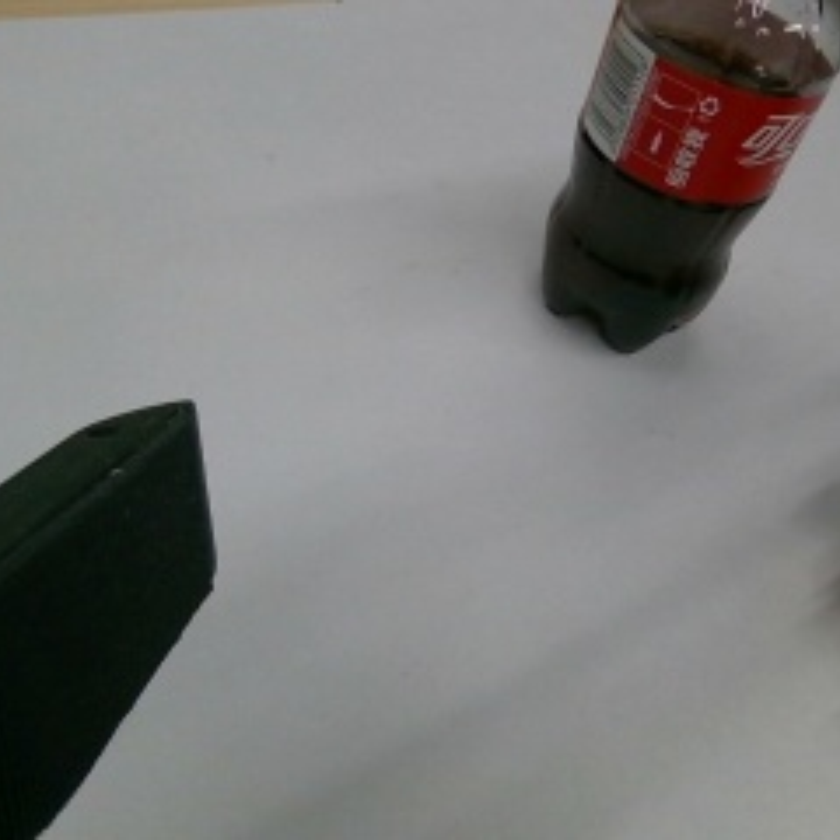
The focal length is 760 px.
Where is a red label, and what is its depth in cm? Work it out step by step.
Position in the image: (698, 134)
Edge pixels: (594, 89), (786, 163)
Apparent size = sqrt((786 - 594)^2 + (163 - 89)^2) = 206 px
Actual size ≈ 5.7 cm
Depth = focal length * actual size / apparent size = 760 * 5.7 / 206 = 21.0 cm
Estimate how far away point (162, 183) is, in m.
0.263
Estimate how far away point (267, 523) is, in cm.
19.4
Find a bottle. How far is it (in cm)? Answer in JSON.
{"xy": [719, 68], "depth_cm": 18.7}
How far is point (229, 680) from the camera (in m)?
0.169
